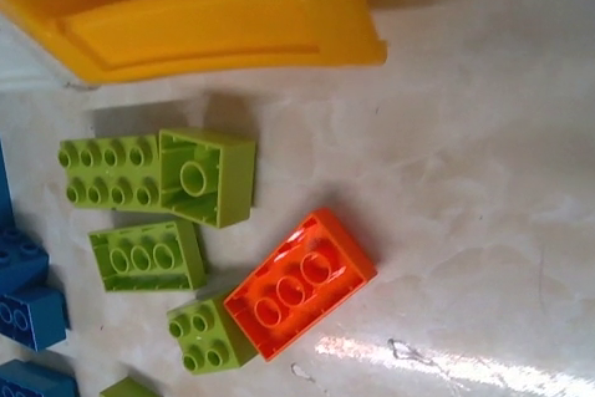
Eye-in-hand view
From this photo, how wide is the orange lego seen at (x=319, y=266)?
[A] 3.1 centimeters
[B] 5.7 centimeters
[A]
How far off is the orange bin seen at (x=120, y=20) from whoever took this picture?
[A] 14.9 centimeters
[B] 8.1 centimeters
[A]
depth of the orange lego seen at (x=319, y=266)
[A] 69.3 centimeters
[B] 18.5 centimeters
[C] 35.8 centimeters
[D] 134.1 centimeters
[B]
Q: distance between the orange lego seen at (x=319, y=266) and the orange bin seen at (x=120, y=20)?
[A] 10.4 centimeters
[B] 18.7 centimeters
[A]
